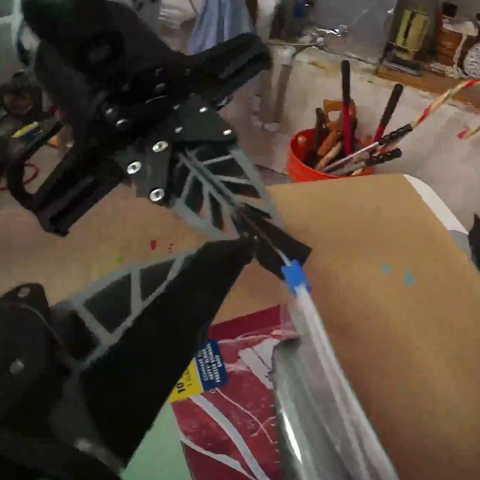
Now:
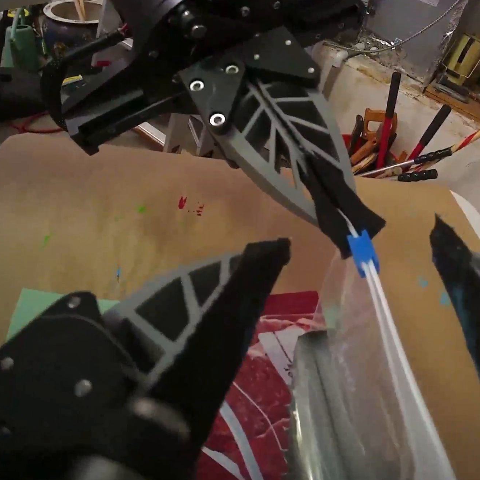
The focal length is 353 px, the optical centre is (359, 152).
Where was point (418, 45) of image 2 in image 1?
[363, 28]
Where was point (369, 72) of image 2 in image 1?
[320, 63]
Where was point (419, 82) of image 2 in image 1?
[370, 64]
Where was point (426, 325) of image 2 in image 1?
[394, 307]
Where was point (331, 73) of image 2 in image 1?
[282, 73]
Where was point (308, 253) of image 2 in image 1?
hidden
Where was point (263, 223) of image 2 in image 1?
hidden
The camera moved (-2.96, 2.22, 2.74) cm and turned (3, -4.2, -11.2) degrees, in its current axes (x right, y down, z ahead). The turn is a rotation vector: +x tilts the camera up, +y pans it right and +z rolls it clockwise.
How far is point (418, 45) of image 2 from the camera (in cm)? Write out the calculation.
Match in image 1: (363, 28)
Lens distortion: small
With the camera's turn undone = (363, 28) rotated by (-3, 4.2, 11.2) degrees = (411, 53)
Disparity in y = 53 - 45 = 8 px, too small to triangulate
Depth: about 138.9 cm
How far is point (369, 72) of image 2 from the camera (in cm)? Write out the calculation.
Match in image 1: (320, 63)
Lens distortion: small
With the camera's turn undone = (320, 63) rotated by (-3, 4.2, 11.2) degrees = (362, 79)
Disparity in x = 362 - 369 = -7 px, too small to triangulate
Depth: about 133.9 cm
